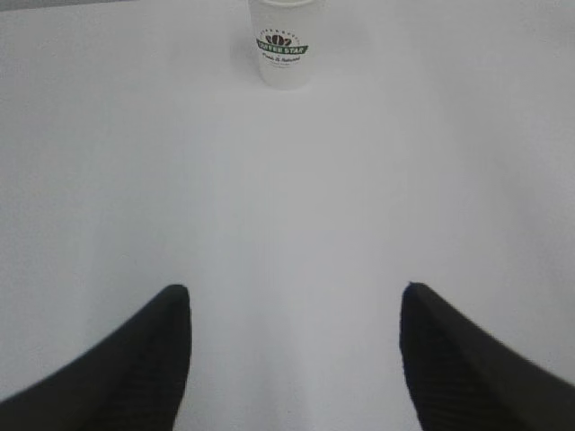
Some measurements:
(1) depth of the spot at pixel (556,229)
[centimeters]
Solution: 40.0
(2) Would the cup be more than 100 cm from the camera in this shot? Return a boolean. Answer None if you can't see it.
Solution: false
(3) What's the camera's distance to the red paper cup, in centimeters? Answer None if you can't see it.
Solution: None
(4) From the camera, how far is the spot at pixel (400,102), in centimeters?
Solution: 49.0
